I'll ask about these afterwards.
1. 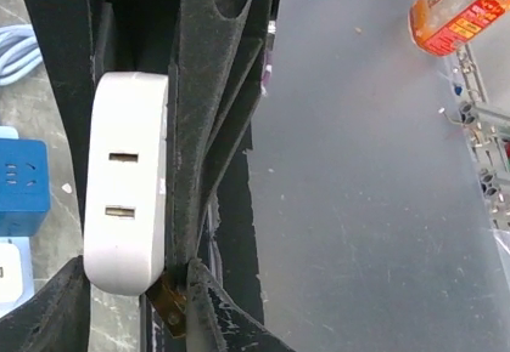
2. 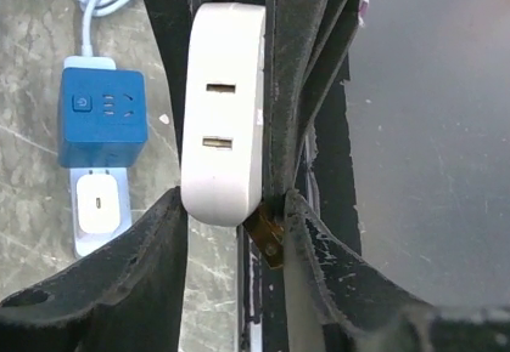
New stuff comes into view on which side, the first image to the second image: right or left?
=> left
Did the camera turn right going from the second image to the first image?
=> yes
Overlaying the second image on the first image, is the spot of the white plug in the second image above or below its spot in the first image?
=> above
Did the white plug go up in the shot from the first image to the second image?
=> yes
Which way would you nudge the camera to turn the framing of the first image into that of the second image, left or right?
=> left
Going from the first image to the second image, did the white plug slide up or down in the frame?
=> up
